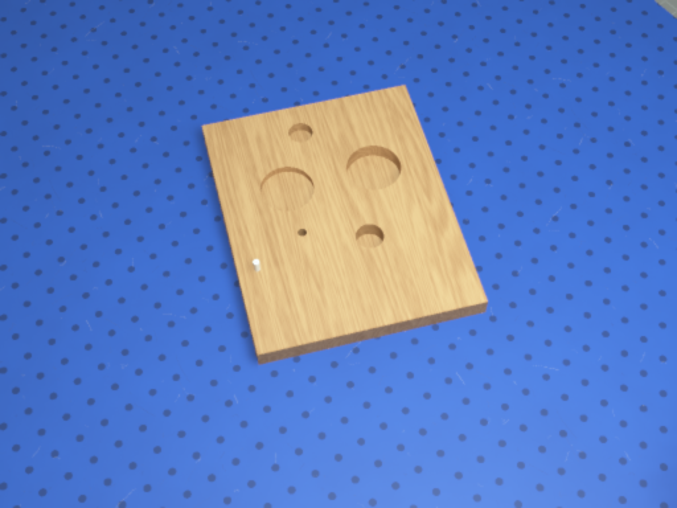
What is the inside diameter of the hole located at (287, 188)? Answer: 1.5 in
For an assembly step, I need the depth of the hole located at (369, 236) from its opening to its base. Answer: 0.5 in
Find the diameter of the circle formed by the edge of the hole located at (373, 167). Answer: 1.5 in
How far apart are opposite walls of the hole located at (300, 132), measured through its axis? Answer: 0.7 in
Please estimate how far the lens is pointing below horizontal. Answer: 58°
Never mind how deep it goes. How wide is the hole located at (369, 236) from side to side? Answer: 0.8 in
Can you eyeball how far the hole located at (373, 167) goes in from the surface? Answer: 0.5 in
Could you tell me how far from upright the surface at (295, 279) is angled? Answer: 90°
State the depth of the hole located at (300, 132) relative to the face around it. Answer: 0.3 in
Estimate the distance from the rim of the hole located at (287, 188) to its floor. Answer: 0.2 in
